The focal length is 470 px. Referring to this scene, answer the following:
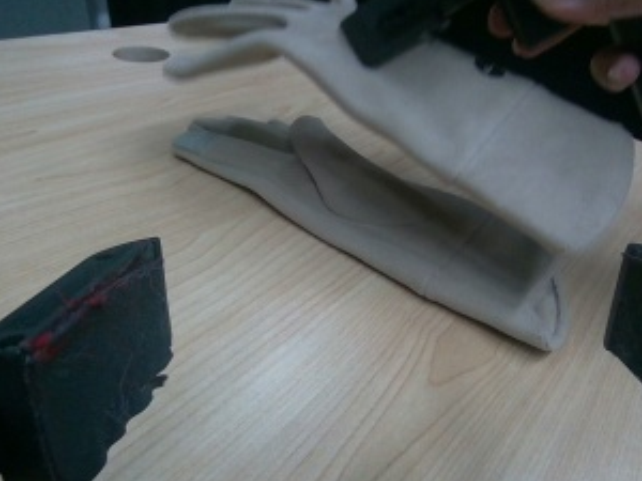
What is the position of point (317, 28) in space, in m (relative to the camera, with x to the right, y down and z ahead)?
(-0.001, -0.101, 0.223)

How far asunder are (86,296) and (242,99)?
0.34 m

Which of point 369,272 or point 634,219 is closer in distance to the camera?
point 369,272

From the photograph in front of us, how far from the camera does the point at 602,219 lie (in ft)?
0.60

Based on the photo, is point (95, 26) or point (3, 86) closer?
point (3, 86)

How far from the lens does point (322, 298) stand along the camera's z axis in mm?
207

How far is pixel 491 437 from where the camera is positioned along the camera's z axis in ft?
0.52

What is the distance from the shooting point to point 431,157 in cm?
19.8

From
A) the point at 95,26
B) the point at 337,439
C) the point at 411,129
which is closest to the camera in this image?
the point at 337,439

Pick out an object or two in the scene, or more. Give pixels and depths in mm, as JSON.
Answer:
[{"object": "lifted beige glove", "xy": [469, 116], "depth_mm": 202}, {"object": "flat beige glove", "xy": [384, 234], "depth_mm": 249}, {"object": "worktop", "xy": [212, 394], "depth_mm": 164}]

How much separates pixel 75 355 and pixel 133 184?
8.57 inches

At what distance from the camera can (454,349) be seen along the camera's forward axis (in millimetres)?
190

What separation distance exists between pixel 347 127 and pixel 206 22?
0.13m

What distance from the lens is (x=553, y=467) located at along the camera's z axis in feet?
0.50

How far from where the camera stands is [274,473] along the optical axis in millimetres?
143

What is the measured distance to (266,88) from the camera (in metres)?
0.40

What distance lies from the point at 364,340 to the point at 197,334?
0.218 feet

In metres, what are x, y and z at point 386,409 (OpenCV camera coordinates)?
(0.023, 0.061, 0.165)
